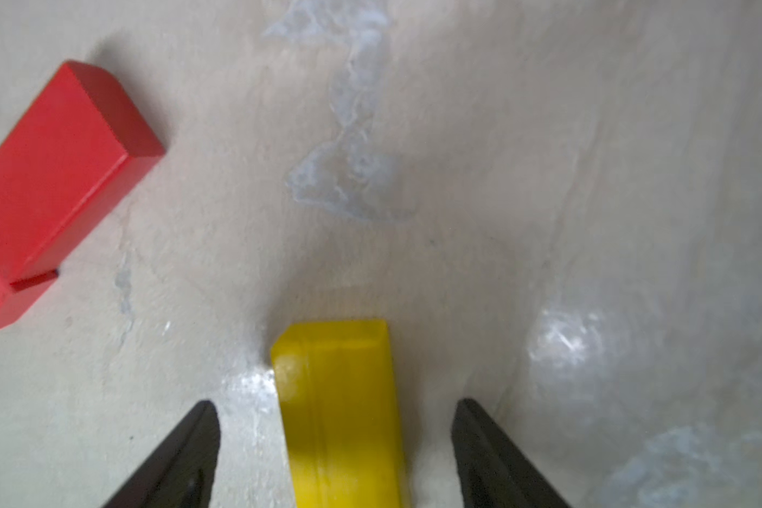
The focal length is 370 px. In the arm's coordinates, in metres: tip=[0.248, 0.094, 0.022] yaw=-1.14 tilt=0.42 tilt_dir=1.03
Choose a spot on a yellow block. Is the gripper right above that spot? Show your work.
Yellow block: at (342, 431)
Where the gripper would land: (337, 427)
Offset right in the image ~ 0.002 m
Offset up in the image ~ 0.000 m
Image right, in the arm's axes = (cos(yaw), sin(yaw)) = (cos(-1.14), sin(-1.14)) = (0.418, -0.909)
Image up, in the arm's axes = (-sin(yaw), cos(yaw)) = (0.909, 0.418)
Move = offset right * image right + offset up * image up = 0.002 * (0.418, -0.909) + 0.000 * (0.909, 0.418) = (0.001, -0.002) m
Target = tip + move = (0.248, 0.094) + (0.001, -0.002) = (0.249, 0.092) m
Length of the move = sqrt(0.001**2 + (-0.002)**2) = 0.002 m
Lined up (within 0.02 m)? 0.002 < 0.02, so yes
